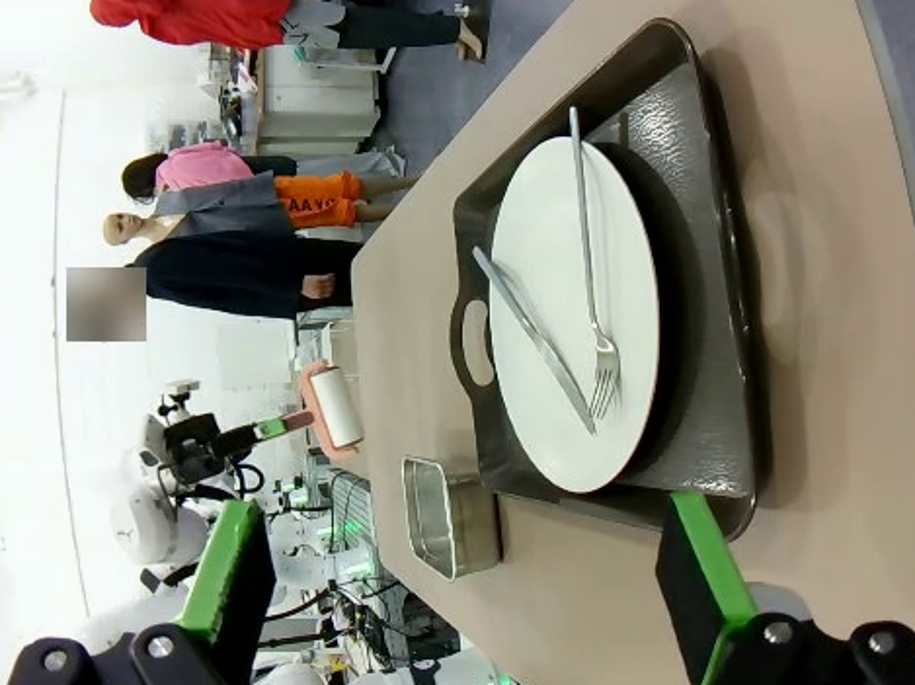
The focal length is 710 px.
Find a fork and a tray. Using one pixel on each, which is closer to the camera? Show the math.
Fork: pixel (607, 354), depth ≈ 47.0 cm
Tray: pixel (646, 102), depth ≈ 42.6 cm
Depths: 42.6 < 47.0
Answer: tray
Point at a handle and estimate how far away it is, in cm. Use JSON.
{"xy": [574, 116], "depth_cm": 46.4}
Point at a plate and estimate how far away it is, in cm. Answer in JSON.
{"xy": [539, 219], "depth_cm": 54.4}
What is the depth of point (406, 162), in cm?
385.9
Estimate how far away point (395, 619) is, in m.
2.139
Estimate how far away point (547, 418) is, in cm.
56.0
